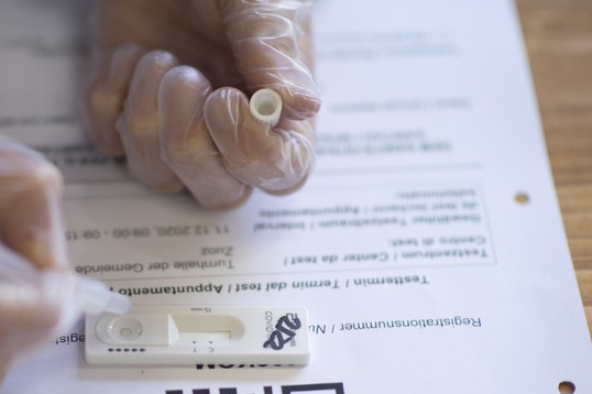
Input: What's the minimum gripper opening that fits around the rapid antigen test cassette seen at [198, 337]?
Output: Approximately 1.8 centimetres.
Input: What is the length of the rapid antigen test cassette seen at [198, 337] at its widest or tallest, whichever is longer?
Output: Best guess, 7.0 centimetres.
